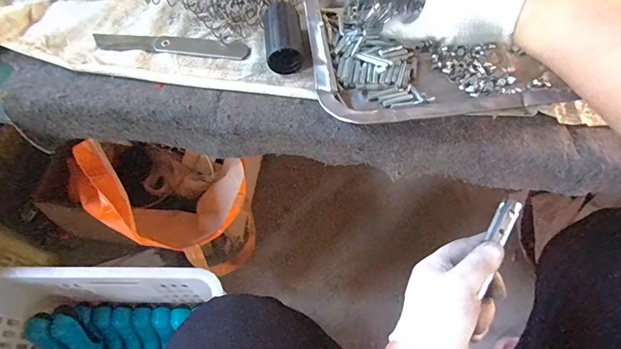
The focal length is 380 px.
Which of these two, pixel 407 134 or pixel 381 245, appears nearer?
pixel 407 134

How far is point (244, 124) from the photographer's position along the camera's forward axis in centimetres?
33.3

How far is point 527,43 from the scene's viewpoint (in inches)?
10.91

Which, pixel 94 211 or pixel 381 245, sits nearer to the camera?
pixel 94 211

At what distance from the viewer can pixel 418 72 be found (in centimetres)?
35.8

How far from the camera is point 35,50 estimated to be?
0.348m

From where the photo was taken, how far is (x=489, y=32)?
0.288 m

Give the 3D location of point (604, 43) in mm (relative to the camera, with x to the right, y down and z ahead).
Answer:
(191, -85, 247)

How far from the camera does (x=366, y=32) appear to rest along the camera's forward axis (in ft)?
1.196

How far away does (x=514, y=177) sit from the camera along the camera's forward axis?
1.143 feet

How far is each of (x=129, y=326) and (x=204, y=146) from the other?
52.7 cm

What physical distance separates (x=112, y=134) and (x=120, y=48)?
0.084 metres

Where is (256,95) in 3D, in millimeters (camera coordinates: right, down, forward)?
(-48, -71, 342)

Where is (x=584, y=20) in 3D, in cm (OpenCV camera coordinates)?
(18.1, -10.2, 25.1)

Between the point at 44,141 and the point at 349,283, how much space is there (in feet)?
2.181

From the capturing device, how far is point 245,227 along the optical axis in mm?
803

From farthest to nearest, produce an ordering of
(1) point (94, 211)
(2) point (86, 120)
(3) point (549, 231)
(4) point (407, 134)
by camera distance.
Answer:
1. (3) point (549, 231)
2. (1) point (94, 211)
3. (2) point (86, 120)
4. (4) point (407, 134)

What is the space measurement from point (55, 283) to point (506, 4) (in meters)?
0.676

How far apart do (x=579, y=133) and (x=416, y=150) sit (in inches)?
5.59

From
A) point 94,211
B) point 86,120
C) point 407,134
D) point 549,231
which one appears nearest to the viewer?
point 407,134

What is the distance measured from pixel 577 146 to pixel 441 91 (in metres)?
0.124

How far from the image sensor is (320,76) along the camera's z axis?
333 mm

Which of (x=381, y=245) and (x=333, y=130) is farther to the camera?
(x=381, y=245)
